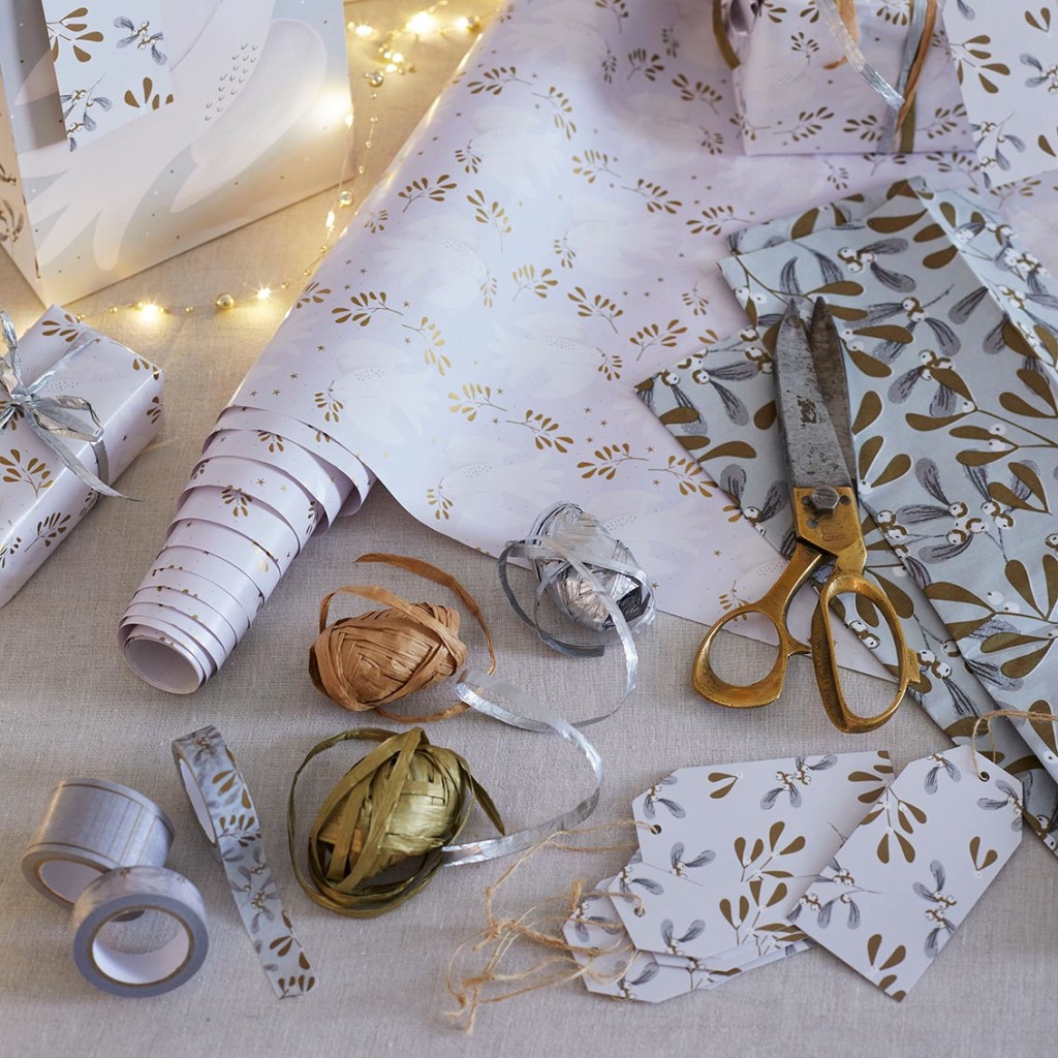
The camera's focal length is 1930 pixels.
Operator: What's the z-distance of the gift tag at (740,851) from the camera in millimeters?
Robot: Around 808 mm.
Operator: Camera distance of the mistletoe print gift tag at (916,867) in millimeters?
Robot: Around 803 mm.
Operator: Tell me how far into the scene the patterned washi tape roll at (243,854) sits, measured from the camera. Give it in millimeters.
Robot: Around 795 mm.
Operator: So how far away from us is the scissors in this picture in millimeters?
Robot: Around 872 mm.
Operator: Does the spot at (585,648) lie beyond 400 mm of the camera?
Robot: Yes.
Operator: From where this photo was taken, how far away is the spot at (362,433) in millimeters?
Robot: Around 883 mm.
